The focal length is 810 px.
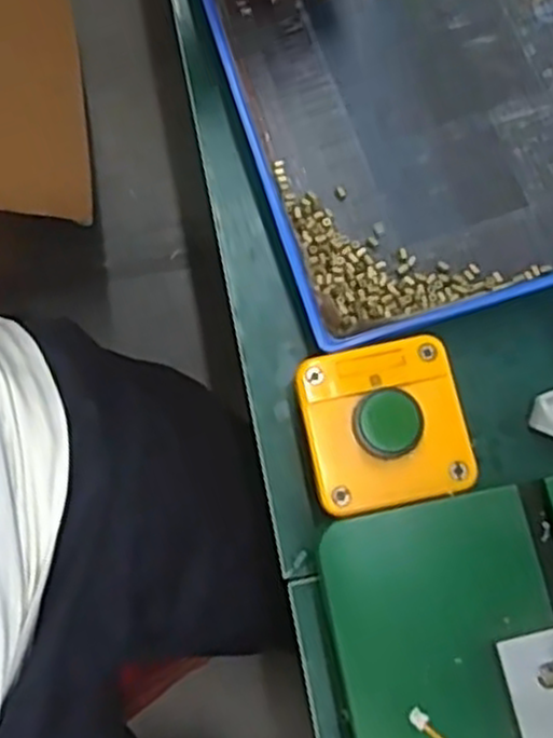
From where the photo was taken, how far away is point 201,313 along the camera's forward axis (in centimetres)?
120.2

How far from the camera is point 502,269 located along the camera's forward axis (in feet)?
1.375

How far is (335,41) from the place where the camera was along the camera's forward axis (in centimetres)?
43.8

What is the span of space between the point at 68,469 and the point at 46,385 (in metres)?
0.056

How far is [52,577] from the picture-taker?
520mm

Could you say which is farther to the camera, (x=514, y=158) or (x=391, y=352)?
(x=514, y=158)

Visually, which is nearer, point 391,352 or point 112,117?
point 391,352

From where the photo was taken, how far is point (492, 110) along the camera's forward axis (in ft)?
1.415

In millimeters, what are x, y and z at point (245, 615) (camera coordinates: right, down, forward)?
(-23, 168, 613)

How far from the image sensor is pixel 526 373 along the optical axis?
0.419 m

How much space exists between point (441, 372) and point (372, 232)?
9.6cm

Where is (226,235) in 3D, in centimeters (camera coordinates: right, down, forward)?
(-2.7, -7.3, 43.2)

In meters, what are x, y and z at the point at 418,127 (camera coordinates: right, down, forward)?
(0.078, -0.132, 0.431)

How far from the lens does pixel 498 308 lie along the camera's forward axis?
1.390 feet

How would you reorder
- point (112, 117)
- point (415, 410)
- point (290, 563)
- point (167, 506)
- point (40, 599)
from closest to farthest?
point (415, 410)
point (290, 563)
point (40, 599)
point (167, 506)
point (112, 117)

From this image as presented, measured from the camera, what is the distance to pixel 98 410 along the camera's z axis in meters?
0.560

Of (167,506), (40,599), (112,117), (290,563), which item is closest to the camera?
(290,563)

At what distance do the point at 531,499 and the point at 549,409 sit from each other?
0.207 ft

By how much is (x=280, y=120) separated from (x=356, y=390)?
0.539 feet

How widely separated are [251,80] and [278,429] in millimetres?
189

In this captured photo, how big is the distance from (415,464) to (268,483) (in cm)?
9.1

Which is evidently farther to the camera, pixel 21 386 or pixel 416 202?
pixel 21 386

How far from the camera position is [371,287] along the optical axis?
413 mm
